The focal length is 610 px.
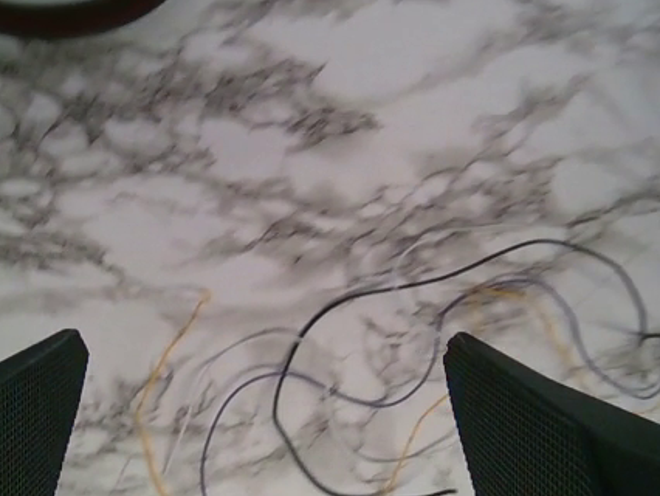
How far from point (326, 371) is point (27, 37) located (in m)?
0.259

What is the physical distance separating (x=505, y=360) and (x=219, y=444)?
256 millimetres

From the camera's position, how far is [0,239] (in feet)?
1.045

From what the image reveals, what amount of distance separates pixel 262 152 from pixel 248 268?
0.250ft

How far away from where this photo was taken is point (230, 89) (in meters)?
0.388

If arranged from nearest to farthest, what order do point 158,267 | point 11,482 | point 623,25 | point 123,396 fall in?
point 11,482 → point 123,396 → point 158,267 → point 623,25

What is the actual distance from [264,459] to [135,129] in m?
0.211

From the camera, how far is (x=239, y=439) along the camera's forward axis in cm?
34.7

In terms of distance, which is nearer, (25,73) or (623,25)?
(25,73)

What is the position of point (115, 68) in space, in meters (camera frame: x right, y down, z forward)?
(-0.131, -0.109, 0.362)

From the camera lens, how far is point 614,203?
49.2 cm

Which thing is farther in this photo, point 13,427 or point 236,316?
point 236,316

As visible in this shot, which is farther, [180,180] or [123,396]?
[180,180]

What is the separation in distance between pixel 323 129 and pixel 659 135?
0.299 meters

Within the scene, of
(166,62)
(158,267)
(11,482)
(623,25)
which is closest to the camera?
(11,482)

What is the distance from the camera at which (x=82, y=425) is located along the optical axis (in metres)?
0.316

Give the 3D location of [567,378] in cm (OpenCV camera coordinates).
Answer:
(16.8, 9.3, 44.3)

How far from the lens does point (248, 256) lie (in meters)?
0.371

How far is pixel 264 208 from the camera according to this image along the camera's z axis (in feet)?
1.251

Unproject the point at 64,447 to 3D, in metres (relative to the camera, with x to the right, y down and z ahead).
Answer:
(-0.058, 0.044, 0.127)

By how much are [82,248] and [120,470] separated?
4.94 inches

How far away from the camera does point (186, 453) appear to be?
0.335m

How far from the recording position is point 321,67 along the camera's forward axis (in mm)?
417
